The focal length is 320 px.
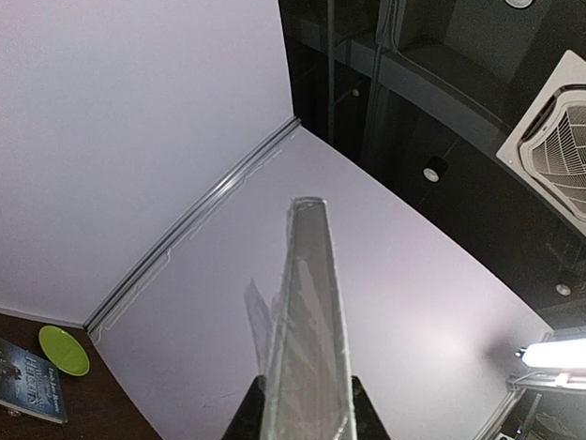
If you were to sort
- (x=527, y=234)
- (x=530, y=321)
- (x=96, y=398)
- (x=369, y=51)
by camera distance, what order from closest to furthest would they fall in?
1. (x=96, y=398)
2. (x=530, y=321)
3. (x=369, y=51)
4. (x=527, y=234)

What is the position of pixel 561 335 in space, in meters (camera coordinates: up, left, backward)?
(-0.296, -0.696, -0.575)

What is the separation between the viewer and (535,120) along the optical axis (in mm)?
1264

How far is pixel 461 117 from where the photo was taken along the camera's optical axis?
176.9 centimetres

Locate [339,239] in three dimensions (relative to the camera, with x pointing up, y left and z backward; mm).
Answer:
(-53, -128, -852)

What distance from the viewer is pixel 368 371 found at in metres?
0.70

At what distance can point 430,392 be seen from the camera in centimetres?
65.7

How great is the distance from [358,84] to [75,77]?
2.49 metres

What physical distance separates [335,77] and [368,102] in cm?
37.4

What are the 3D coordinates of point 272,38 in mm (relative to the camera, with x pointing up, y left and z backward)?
(470, 56, -730)

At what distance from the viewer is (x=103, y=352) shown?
78.9cm

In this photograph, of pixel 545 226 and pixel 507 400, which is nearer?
pixel 507 400

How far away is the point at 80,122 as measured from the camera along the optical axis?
1.545 ft

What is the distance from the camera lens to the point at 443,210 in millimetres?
2957

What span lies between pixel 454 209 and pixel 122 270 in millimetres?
2904

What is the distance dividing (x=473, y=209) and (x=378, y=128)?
116.4 centimetres

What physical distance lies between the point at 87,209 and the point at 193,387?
1.722ft

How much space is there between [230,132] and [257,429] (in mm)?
855

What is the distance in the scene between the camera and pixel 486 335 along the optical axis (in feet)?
2.27

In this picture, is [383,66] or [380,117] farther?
[380,117]

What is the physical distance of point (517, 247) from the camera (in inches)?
92.39

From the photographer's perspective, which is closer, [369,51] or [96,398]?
[96,398]

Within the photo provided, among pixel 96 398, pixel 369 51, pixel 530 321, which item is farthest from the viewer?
pixel 369 51
